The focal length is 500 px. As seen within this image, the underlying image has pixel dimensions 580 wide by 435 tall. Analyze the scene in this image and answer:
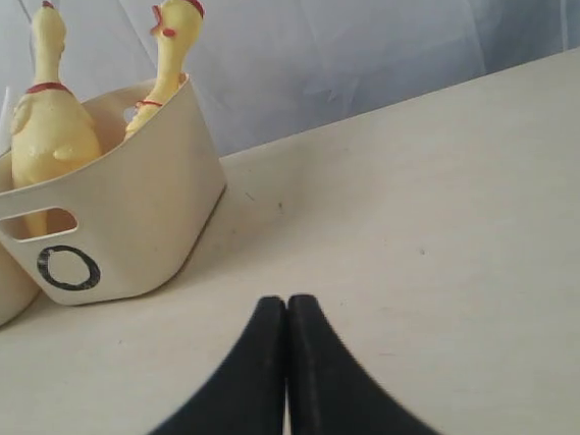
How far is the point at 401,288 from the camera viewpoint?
1.293ft

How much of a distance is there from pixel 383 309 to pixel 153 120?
0.269m

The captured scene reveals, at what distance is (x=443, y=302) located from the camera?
0.370 meters

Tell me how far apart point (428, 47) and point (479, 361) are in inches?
22.03

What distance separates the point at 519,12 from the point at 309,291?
56.1 centimetres

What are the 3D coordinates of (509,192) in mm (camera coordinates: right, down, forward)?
(194, -23, 449)

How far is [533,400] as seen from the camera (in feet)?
0.956

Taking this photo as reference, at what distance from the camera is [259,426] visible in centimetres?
6.8

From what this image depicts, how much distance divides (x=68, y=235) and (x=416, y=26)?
0.562 meters

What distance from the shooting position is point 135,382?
0.403 m

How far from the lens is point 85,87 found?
0.814 meters

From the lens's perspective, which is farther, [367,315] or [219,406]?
[367,315]

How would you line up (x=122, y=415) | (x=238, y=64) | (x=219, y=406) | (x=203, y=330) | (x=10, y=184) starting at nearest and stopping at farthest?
(x=219, y=406)
(x=122, y=415)
(x=203, y=330)
(x=10, y=184)
(x=238, y=64)

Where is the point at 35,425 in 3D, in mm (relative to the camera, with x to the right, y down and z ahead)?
(-198, 161, 399)

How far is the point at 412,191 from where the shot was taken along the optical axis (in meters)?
0.497

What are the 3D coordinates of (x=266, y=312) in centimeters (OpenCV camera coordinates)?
(-0.5, 2.0, 10.8)

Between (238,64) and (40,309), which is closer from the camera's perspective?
(40,309)

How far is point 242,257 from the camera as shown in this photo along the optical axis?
0.497 meters

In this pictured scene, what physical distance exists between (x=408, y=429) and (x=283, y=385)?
31 mm

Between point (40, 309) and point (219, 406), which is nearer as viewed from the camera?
point (219, 406)

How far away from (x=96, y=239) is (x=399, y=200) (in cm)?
28.6

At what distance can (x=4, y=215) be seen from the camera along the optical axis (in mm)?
443

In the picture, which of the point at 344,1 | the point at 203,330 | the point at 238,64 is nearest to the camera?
the point at 203,330
